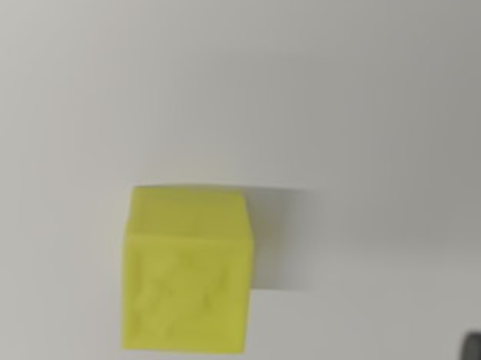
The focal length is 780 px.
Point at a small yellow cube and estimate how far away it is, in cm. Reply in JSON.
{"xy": [189, 237], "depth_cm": 32.7}
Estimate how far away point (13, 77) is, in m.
0.359
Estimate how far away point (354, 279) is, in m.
0.387
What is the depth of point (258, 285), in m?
0.390
